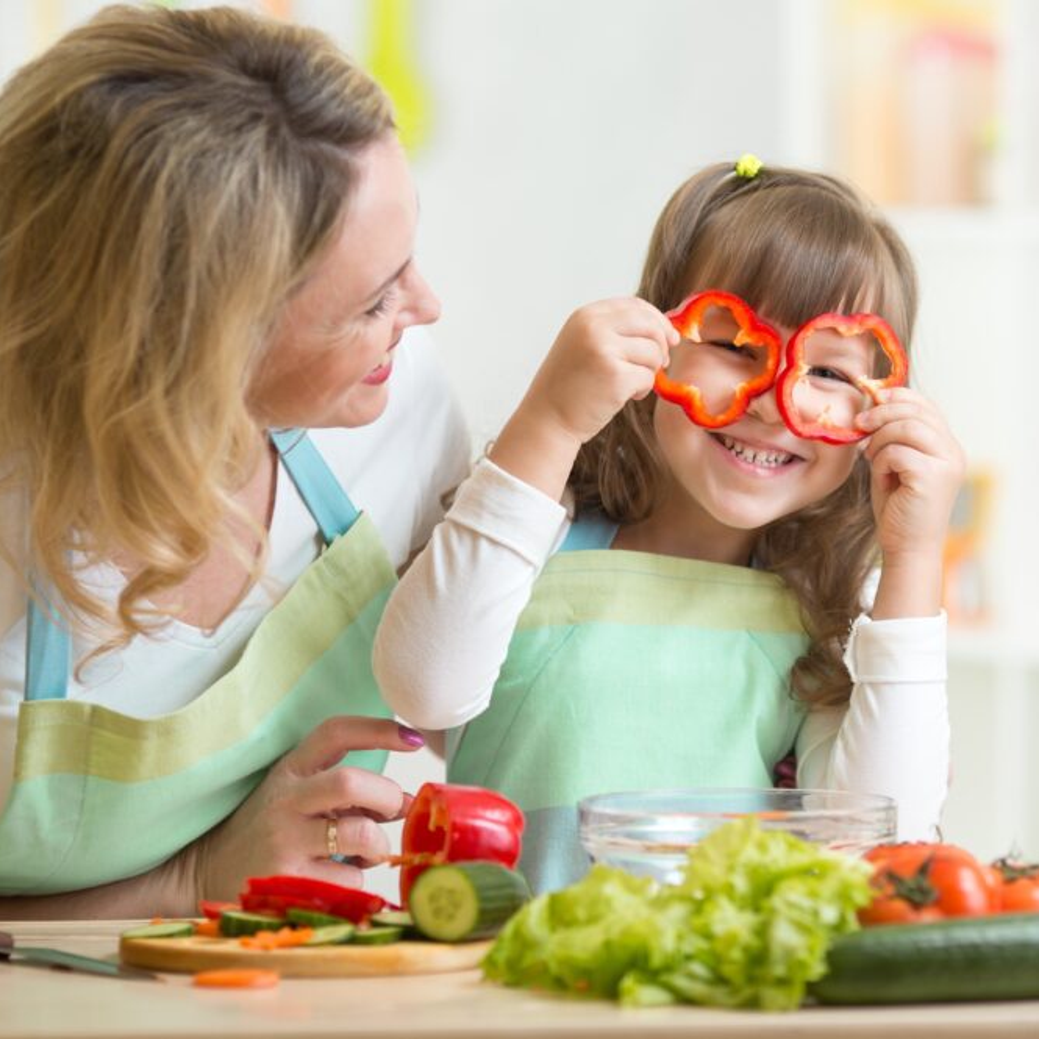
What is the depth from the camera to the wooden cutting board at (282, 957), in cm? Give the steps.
Edge pixels: (118, 955), (480, 962)
Actual size parallel to the image plane ≈ 18.6 cm
Apparent size = √((480 - 118)² + (962 - 955)²) = 362 px
Focal length ≈ 3720 px
Distance = focal length × actual size / apparent size = 3720 × 18.6 / 362 = 191.1 cm
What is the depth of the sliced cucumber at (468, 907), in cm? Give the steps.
Edge pixels: (407, 908), (530, 896)
Actual size parallel to the image plane ≈ 6.5 cm
Apparent size = √((530 - 407)² + (908 - 896)²) = 124 px
Distance = focal length × actual size / apparent size = 3720 × 6.5 / 124 = 195.0 cm
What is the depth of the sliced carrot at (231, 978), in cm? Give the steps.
Edge pixels: (192, 979), (280, 979)
Actual size parallel to the image plane ≈ 4.5 cm
Apparent size = 280 - 192 = 88 px
Distance = focal length × actual size / apparent size = 3720 × 4.5 / 88 = 190.2 cm
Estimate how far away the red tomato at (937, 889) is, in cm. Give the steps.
Edge pixels: (860, 912), (998, 906)
Actual size parallel to the image plane ≈ 7.0 cm
Apparent size = √((998 - 860)² + (912 - 906)²) = 138 px
Distance = focal length × actual size / apparent size = 3720 × 7.0 / 138 = 188.7 cm
